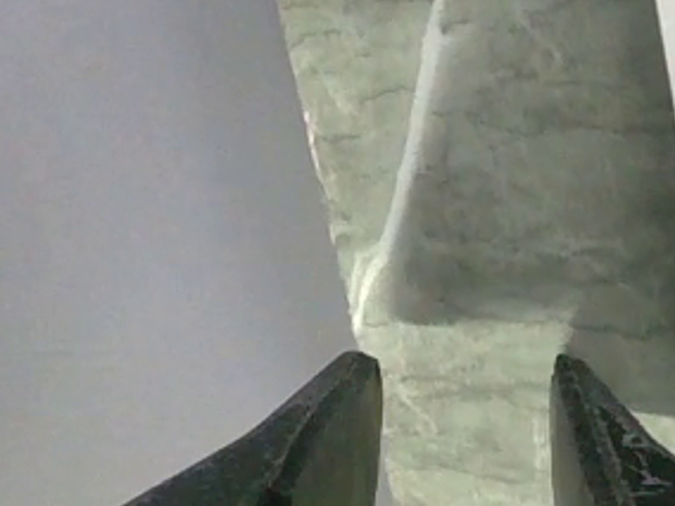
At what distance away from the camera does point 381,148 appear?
14.5 cm

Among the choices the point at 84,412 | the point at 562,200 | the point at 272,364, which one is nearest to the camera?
the point at 562,200

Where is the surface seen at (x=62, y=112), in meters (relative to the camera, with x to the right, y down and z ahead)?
(-0.036, -0.019, 0.145)

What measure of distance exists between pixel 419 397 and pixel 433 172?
0.145ft

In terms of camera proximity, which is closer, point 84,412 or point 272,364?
point 84,412

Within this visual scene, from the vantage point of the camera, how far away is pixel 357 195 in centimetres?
15.2

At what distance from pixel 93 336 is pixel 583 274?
0.070m

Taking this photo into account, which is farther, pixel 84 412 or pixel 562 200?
pixel 84 412

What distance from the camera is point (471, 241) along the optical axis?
0.145 metres

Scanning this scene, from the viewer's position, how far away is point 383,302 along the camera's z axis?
161mm

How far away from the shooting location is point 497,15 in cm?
12.3

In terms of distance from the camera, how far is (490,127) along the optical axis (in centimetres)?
13.3

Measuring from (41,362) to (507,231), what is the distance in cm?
6.6

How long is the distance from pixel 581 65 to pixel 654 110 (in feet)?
0.034

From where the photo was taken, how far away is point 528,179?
134mm

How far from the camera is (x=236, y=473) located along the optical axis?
0.323 feet

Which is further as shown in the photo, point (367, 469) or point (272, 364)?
point (272, 364)

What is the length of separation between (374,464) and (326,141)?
0.151 feet

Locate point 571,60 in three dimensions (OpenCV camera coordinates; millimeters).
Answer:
(28, -23, 121)

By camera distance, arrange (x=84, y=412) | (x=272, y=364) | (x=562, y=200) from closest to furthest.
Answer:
1. (x=562, y=200)
2. (x=84, y=412)
3. (x=272, y=364)

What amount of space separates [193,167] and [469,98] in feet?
0.154

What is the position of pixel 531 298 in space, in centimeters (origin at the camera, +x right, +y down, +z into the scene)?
(2.8, 0.6, 14.4)

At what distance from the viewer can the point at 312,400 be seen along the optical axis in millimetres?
122
